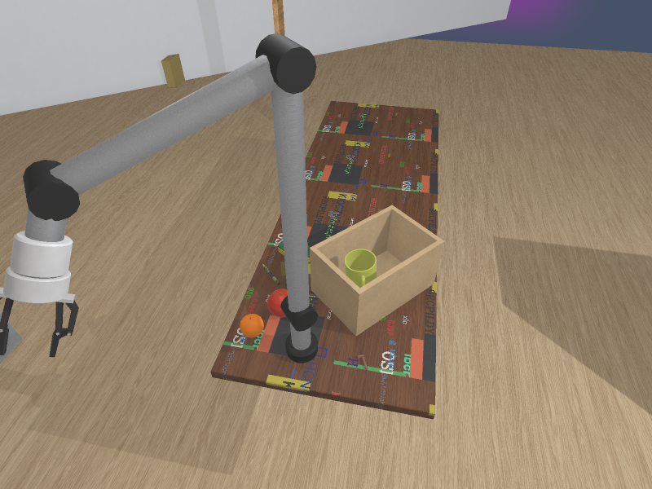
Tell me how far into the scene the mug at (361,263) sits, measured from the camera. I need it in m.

1.17

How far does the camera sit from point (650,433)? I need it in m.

1.56

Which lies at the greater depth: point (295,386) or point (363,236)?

point (363,236)

